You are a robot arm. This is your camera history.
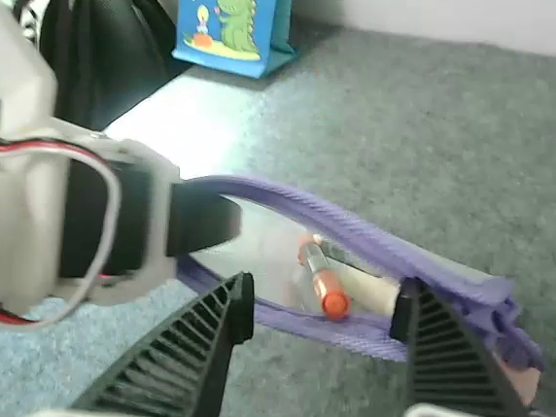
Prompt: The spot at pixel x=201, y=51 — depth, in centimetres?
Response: 66.6 cm

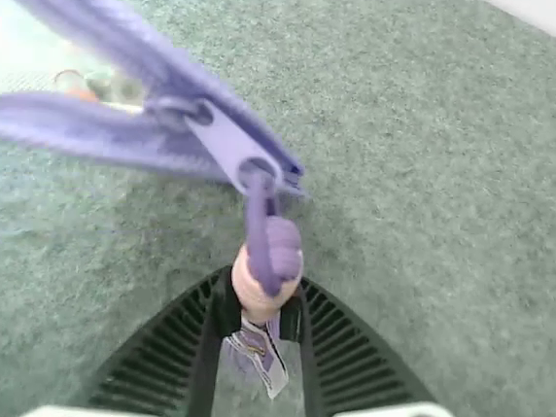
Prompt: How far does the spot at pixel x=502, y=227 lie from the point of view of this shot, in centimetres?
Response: 28.4 cm

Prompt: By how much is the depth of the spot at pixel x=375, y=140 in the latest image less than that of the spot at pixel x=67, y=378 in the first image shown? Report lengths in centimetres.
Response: 5.3 cm

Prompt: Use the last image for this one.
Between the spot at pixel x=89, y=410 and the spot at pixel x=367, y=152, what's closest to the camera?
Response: the spot at pixel x=89, y=410

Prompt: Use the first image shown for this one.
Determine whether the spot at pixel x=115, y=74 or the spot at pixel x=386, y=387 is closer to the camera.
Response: the spot at pixel x=386, y=387

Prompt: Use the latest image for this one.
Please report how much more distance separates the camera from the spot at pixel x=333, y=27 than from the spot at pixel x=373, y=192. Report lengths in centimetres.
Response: 7.2 cm

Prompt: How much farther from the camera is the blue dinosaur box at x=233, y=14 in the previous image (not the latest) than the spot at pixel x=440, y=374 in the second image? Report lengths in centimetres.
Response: 36.6 cm

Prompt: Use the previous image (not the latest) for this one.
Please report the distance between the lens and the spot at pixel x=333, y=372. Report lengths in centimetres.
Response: 29.5 cm

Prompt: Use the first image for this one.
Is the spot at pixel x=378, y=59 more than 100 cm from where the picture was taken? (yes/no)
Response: no

